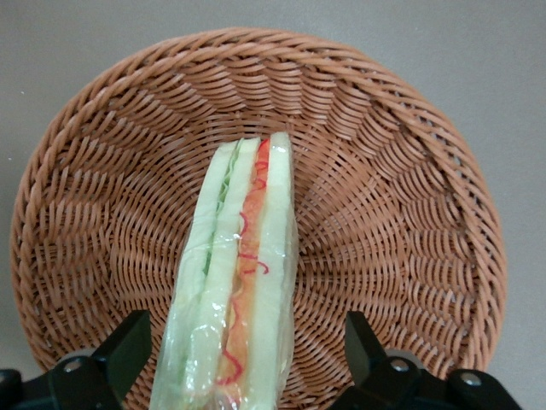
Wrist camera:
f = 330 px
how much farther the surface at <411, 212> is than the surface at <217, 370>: 8.8 cm
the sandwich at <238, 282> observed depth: 14.7 cm
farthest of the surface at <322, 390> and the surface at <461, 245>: The surface at <322, 390>
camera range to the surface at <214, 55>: 17.4 cm
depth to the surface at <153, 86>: 18.7 cm
